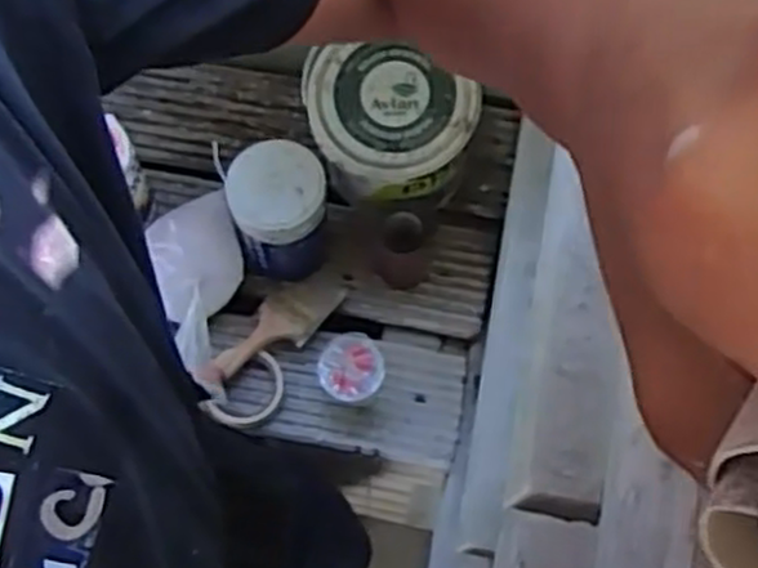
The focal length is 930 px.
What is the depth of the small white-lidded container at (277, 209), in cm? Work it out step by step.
Edge pixels: (270, 139), (271, 279)
True size: about 16.1 cm
Apparent size = sqrt((271 - 270)^2 + (279 - 139)^2) = 140 px
Depth = focal length * true size / apparent size = 930 * 16.1 / 140 = 107.0 cm
